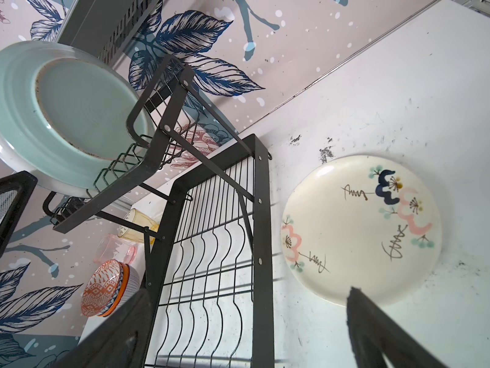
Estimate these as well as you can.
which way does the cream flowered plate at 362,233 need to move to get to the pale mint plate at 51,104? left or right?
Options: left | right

left

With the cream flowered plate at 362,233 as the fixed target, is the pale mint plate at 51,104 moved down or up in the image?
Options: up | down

down

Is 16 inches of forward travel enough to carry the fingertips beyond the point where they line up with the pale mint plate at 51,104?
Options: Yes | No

Yes

